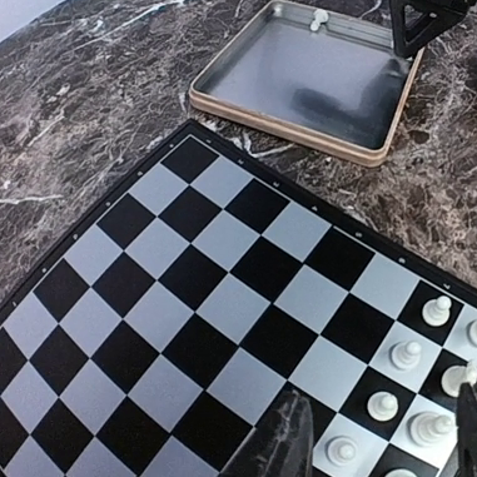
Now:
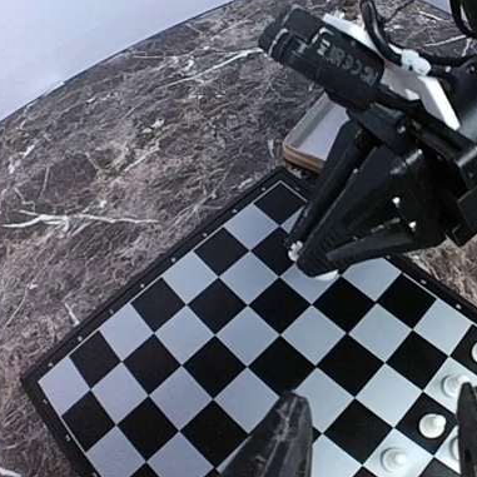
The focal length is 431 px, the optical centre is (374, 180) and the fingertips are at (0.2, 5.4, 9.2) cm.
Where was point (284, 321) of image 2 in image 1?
[199, 295]
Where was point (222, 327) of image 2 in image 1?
[130, 309]
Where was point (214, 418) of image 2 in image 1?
[130, 418]
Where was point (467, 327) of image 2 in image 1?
[415, 284]
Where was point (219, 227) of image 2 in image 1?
[124, 193]
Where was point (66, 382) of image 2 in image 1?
out of view
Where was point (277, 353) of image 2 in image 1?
[193, 334]
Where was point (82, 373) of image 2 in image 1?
out of view
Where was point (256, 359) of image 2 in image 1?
[169, 344]
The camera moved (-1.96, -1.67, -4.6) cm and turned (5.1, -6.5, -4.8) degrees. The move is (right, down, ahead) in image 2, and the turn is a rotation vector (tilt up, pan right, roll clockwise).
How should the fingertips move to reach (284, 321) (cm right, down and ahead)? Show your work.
Same point in image 1: (199, 295)
Lens distortion: too large to triangulate
Estimated depth ~ 27.7 cm
Right of the camera ~ -6.1 cm
Down from the camera ~ 9.5 cm
Offset = (right, down, depth) - fingertips = (-6.1, 9.5, 27.7) - (0.2, 5.4, 9.2) = (-6.3, 4.1, 18.5) cm
Between the fingers? no
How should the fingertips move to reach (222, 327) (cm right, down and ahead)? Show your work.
Same point in image 1: (130, 309)
Lens distortion: too large to triangulate
Estimated depth ~ 26.8 cm
Right of the camera ~ -10.3 cm
Down from the camera ~ 9.9 cm
Offset = (right, down, depth) - fingertips = (-10.3, 9.9, 26.8) - (0.2, 5.4, 9.2) = (-10.5, 4.5, 17.6) cm
Between the fingers? no
